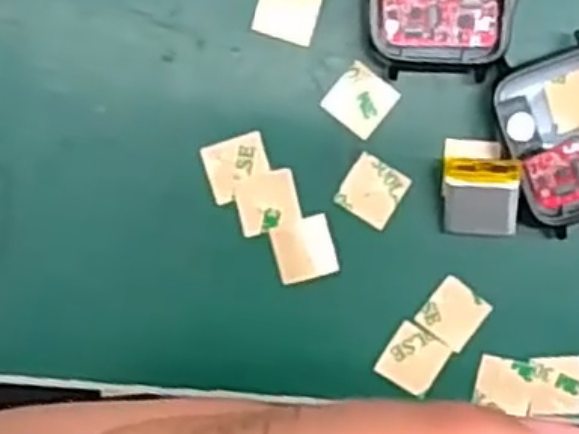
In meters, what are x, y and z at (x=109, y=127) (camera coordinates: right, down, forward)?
(-0.045, -0.023, 0.250)

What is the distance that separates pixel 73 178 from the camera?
251mm

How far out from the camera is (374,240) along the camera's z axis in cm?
25.6

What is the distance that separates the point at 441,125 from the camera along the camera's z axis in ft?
0.832

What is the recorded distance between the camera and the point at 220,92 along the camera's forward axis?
0.822ft

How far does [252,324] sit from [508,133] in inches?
3.24

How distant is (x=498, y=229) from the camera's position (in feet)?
0.810

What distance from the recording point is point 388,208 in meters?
0.255

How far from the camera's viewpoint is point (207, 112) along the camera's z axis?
251 mm

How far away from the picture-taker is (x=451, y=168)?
0.245 metres

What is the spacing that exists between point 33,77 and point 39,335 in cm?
6.4

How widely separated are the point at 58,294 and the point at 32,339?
0.50 inches

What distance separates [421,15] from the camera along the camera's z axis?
243 mm

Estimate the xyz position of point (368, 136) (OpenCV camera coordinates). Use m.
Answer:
(0.021, -0.021, 0.253)

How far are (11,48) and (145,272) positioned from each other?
6.4 cm

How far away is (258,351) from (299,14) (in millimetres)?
88

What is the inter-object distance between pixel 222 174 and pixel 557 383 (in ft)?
0.344

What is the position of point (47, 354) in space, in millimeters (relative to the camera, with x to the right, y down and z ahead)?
(-59, 33, 255)
